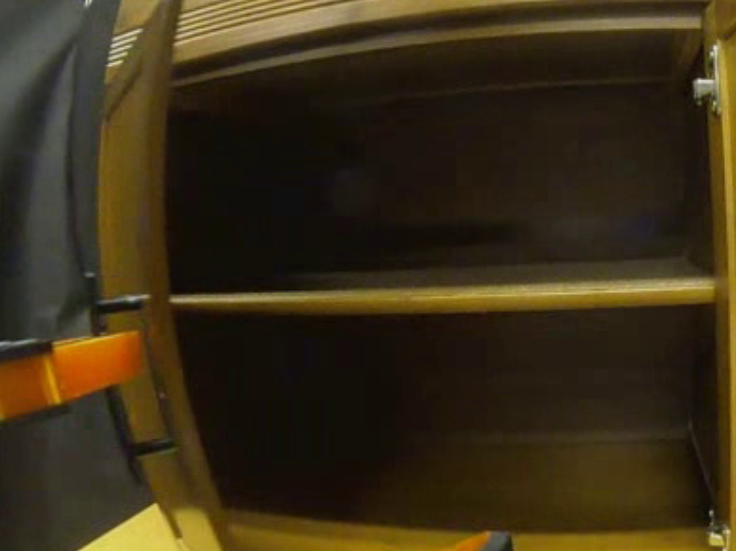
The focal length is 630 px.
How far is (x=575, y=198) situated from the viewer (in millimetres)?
714

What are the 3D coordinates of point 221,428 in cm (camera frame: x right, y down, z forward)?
(-19.5, 20.2, 72.3)

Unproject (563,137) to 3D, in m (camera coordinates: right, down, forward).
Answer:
(0.236, -0.197, 0.713)

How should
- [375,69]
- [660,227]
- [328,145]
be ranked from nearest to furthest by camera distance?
[375,69]
[660,227]
[328,145]

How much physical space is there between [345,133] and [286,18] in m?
0.35

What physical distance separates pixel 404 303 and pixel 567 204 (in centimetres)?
36.1

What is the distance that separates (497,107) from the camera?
0.74m

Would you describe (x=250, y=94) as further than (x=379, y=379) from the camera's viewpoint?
No

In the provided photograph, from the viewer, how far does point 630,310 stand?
0.71 meters

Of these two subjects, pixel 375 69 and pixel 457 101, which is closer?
pixel 375 69

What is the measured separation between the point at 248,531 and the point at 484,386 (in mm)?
388

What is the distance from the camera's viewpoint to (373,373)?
877 mm

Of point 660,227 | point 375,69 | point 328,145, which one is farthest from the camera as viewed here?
point 328,145

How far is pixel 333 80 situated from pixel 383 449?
0.55 metres

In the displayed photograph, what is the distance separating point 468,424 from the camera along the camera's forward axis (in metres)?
0.82

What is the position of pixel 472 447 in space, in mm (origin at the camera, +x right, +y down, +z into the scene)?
(129, 263, 791)

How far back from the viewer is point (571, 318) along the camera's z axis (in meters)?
0.75

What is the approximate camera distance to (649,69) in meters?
0.55

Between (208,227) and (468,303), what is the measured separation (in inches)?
15.64

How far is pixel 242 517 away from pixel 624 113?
2.359 feet

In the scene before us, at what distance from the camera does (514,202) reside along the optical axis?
2.445 ft

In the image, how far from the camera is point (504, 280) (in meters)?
0.48

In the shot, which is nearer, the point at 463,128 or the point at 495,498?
the point at 495,498
